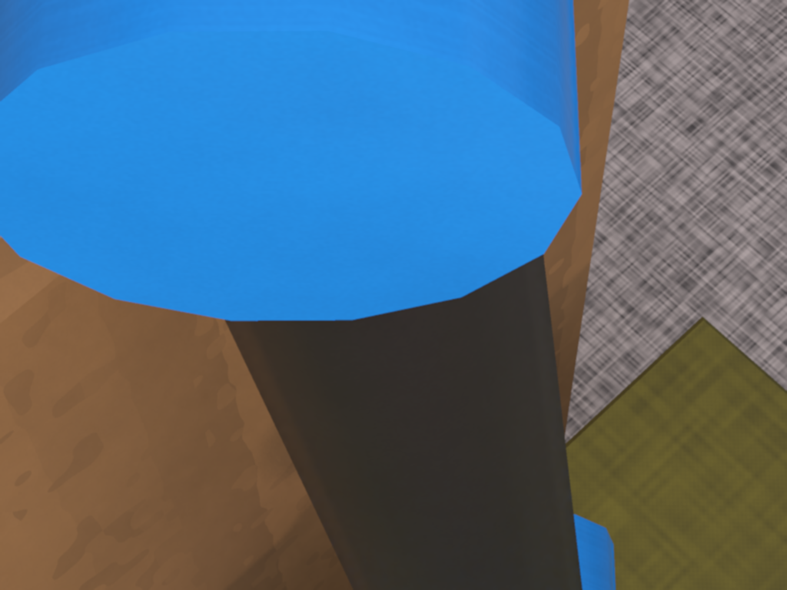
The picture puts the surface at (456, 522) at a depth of 15 inches.
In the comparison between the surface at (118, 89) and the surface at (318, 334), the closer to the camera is the surface at (118, 89).
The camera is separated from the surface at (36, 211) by 10 inches.
